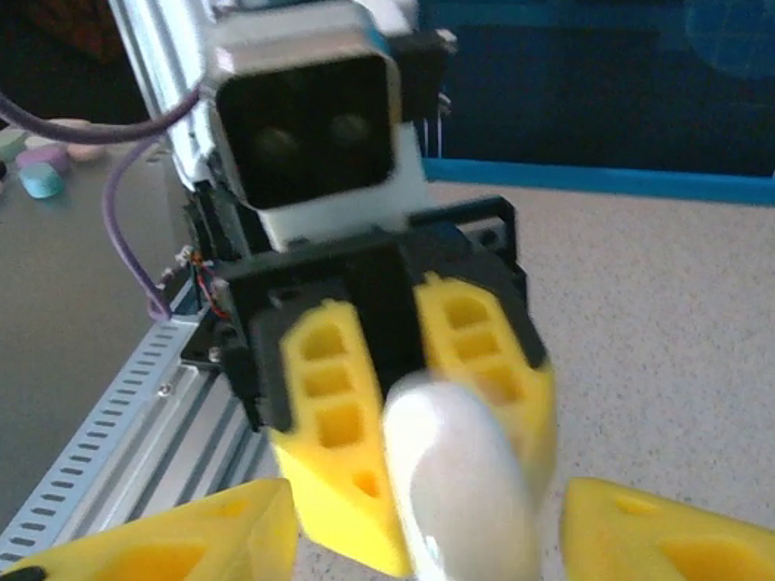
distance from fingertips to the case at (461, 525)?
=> 0.3 in
